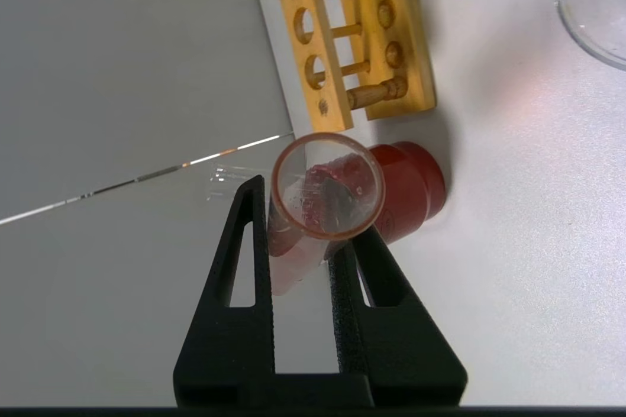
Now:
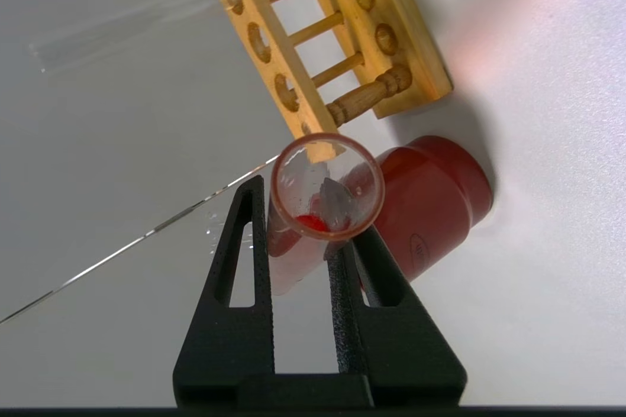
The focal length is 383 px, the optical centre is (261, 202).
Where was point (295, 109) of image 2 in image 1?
[317, 87]
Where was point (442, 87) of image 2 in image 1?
[429, 101]
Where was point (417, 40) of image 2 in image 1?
[419, 60]
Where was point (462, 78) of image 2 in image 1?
[445, 98]
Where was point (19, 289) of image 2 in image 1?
out of view
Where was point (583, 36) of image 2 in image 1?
[537, 82]
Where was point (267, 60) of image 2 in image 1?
[305, 42]
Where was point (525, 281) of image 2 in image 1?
[454, 273]
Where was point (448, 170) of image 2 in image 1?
[419, 168]
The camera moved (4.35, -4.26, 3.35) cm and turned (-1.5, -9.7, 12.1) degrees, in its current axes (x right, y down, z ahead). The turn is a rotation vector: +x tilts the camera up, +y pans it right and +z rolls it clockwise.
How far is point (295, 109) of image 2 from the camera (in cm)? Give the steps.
In image 1: (317, 87)
Lens distortion: small
With the camera's turn undone = (317, 87) rotated by (1.5, 9.7, -12.1) degrees = (358, 55)
Disparity in x = 358 − 295 = 63 px
Pixels from centre = 358 − 261 = 97 px
Depth = (focal length × move right − pixels from centre × move ahead) / disparity = (383 × 4.35 − 97 × 3.35) / 63 = (1666.05 − 324.95) / 63 = 1341.1 / 63 = 21.3 cm
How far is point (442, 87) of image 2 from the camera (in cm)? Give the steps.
In image 1: (429, 101)
Lens distortion: small
With the camera's turn undone = (429, 101) rotated by (1.5, 9.7, -12.1) degrees = (485, 37)
Disparity in y = 37 − 87 = -50 px
Pixels from centre = 37 − 202 = -165 px
Depth = (focal length × move down − pixels from centre × move ahead) / disparity = (383 × (-4.26) − (-165) × 3.35) / (-50) = (-1631.58 − (-552.75)) / (-50) = -1078.83 / (-50) = 21.6 cm
